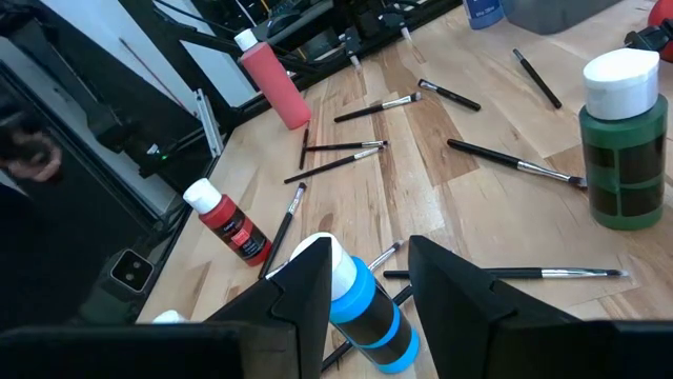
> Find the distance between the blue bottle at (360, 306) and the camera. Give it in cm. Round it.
It's 17 centimeters away.
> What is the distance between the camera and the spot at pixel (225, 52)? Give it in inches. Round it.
26 inches, roughly.
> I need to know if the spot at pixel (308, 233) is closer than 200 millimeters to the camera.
No.
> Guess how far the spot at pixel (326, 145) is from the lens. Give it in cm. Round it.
47 centimeters.
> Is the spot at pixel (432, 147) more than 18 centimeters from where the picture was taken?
Yes.
